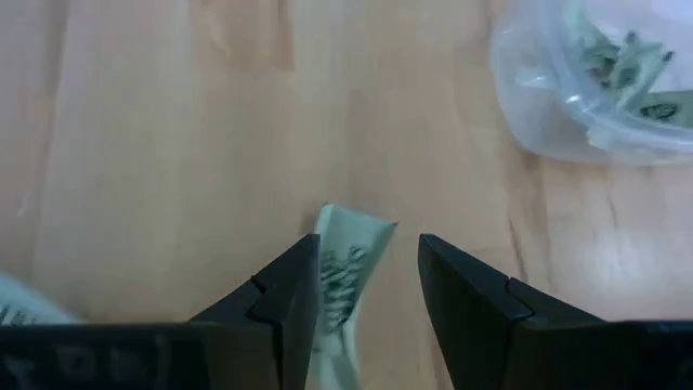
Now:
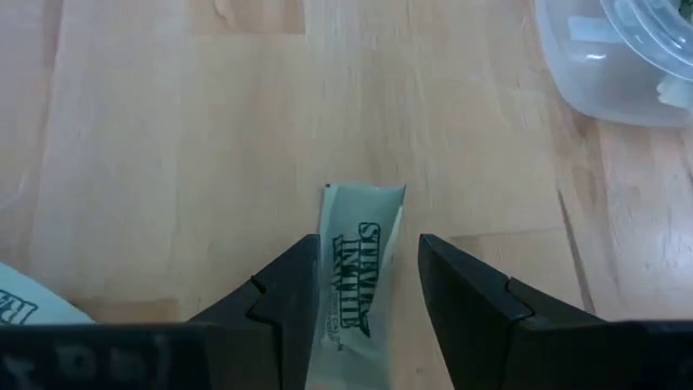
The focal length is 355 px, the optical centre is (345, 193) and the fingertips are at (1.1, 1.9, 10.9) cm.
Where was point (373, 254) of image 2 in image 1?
[356, 274]
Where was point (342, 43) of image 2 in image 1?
[328, 80]
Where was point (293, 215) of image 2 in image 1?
[285, 233]
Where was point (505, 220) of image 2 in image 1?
[464, 239]
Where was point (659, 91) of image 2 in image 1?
[588, 136]
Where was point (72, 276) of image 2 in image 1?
[71, 286]
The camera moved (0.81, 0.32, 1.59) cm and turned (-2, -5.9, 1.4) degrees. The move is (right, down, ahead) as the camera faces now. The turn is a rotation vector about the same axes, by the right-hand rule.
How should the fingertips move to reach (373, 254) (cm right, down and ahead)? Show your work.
Match in image 1: (356, 274)
Lens distortion: small
Corrected for the turn = (356, 274) rotated by (2, 5.9, -1.4) degrees = (394, 261)
Disparity in x = 394 - 373 = 21 px
Pixels from centre = 394 - 345 = 49 px
Depth = (focal length * move right - pixels from centre * move ahead) / disparity = (355 * 0.81 - 49 * 1.59) / 21 = (287.55 - 77.91) / 21 = 209.64 / 21 = 10.0 cm
Right of the camera = (x - centre x) * depth / focal length = (373 - 345) * 10.0 / 355 = 0.8 cm
Down from the camera = (y - centre y) * depth / focal length = (254 - 193) * 10.0 / 355 = 1.7 cm
Offset = (right, down, depth) - fingertips = (0.8, 1.7, 10.0) - (1.1, 1.9, 10.9) = (-0.3, -0.2, -0.9) cm
Would the fingertips close on that exact spot? yes
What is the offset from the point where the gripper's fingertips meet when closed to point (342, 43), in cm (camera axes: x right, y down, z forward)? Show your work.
Match in image 1: (328, 80)
Lens distortion: small
Corrected for the turn = (328, 80) rotated by (2, 5.9, -1.4) degrees = (362, 66)
Disparity in y = 66 - 43 = 23 px
Pixels from centre = 66 - 193 = -127 px
Depth = (focal length * move down - pixels from centre * move ahead) / disparity = (355 * 0.32 - (-127) * 1.59) / 23 = (113.6 - (-201.93)) / 23 = 315.53 / 23 = 13.7 cm
Right of the camera = (x - centre x) * depth / focal length = (342 - 345) * 13.7 / 355 = -0.1 cm
Down from the camera = (y - centre y) * depth / focal length = (43 - 193) * 13.7 / 355 = -5.8 cm
Offset = (right, down, depth) - fingertips = (-0.1, -5.8, 13.7) - (1.1, 1.9, 10.9) = (-1.2, -7.7, 2.8) cm
Would the fingertips close on that exact spot? no
